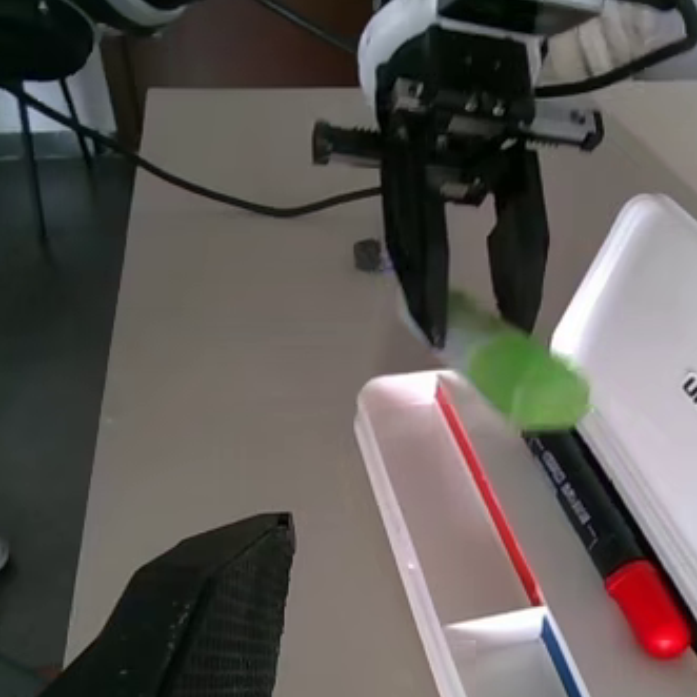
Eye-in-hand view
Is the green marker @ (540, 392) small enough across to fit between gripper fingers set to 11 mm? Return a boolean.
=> false
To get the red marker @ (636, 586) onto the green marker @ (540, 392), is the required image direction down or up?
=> up
